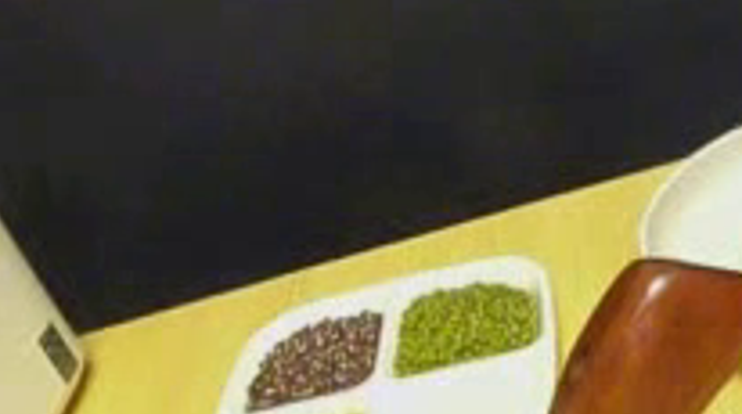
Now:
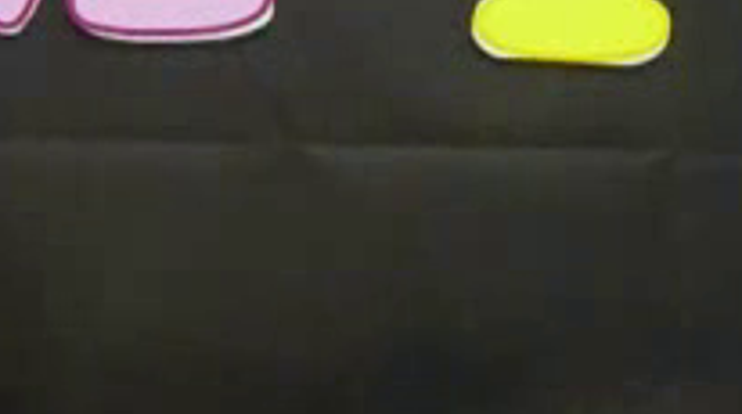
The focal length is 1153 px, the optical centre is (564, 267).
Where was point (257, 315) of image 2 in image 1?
[420, 45]
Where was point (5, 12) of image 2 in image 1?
out of view
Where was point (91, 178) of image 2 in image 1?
out of view
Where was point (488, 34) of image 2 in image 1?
out of view
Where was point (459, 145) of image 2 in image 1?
out of view
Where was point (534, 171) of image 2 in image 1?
out of view
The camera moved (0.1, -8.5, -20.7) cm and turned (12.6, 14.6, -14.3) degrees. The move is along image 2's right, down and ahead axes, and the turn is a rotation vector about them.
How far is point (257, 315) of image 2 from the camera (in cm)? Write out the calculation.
Match in image 1: (420, 45)
Lens distortion: too large to triangulate
Depth by eye ≈ 86.8 cm
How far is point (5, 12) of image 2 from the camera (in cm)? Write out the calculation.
Match in image 1: out of view, so can't triangulate
Depth by eye ≈ 74.0 cm
